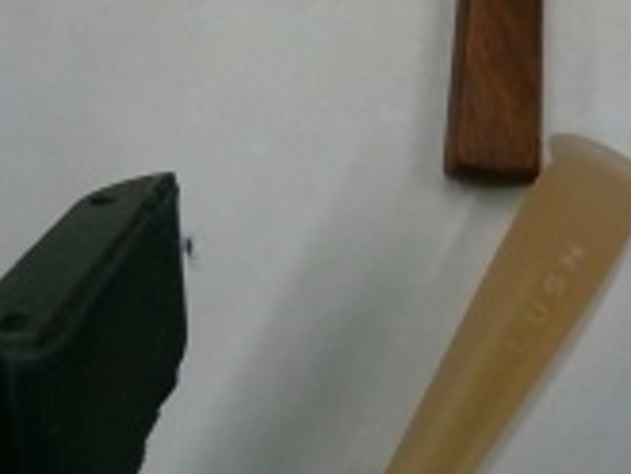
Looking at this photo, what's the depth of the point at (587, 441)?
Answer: 141 millimeters from the camera.
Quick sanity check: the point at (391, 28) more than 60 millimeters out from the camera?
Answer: yes
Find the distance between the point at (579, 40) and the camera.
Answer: The depth is 151 millimeters.
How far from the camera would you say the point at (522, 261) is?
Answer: Close to 136 millimeters.
